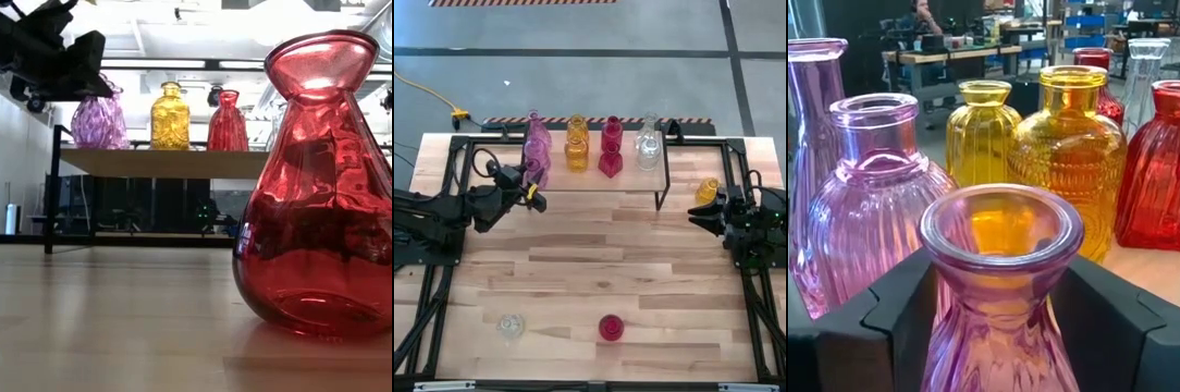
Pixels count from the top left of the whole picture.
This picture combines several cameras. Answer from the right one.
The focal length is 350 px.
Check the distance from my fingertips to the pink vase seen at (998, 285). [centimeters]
3.5

